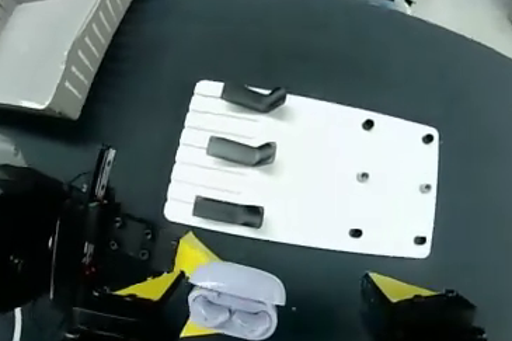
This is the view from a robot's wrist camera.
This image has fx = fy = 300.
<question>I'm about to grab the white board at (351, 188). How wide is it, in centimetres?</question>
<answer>16.0</answer>
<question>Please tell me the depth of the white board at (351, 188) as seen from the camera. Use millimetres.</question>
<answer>309</answer>
